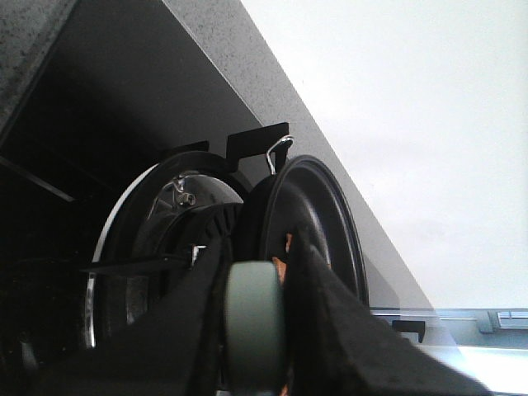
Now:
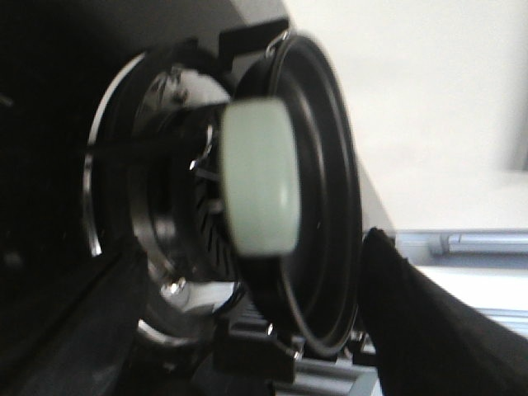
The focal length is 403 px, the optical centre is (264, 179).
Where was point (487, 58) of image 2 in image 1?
[506, 137]
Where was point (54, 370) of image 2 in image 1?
on the gripper
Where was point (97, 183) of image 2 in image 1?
[102, 291]
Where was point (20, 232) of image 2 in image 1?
[27, 342]
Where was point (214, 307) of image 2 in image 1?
out of view
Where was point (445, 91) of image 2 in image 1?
[469, 168]
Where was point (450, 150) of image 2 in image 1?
[483, 225]
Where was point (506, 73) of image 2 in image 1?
out of view
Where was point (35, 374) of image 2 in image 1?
on the gripper
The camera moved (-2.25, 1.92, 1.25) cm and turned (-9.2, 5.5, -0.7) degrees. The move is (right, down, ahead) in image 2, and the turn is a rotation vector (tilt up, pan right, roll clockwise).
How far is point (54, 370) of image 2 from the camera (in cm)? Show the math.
Same point in image 1: it moves with the camera, so can't triangulate
Depth ≈ 6.8 cm
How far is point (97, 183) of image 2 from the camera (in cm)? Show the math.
Same point in image 1: (102, 291)
Lens distortion: small
Corrected for the turn = (102, 291) rotated by (9.2, -5.5, 0.7) degrees = (60, 225)
Parallax in y = 225 - 183 = 42 px
Pixels from centre = 225 - 179 = 46 px
Depth = (focal length · move down - pixels from centre · move ahead) / parallax = (403 · 1.92 - 46 · 1.25) / 42 = (773.76 - 57.5) / 42 = 716.26 / 42 = 17.1 cm
